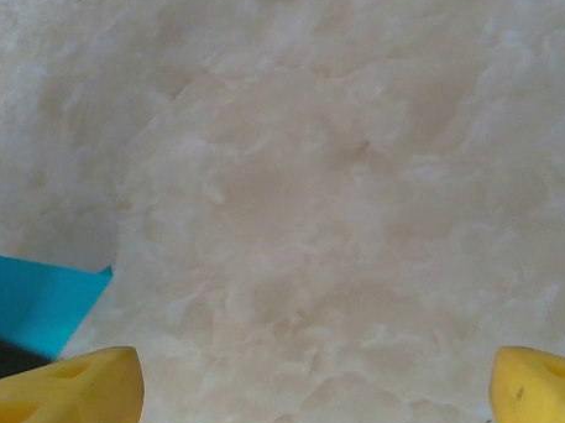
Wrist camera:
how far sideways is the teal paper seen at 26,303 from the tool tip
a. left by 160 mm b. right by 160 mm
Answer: a
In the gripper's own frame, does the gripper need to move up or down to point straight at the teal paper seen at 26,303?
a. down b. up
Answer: a
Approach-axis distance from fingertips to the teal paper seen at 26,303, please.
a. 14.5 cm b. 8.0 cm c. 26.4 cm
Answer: a
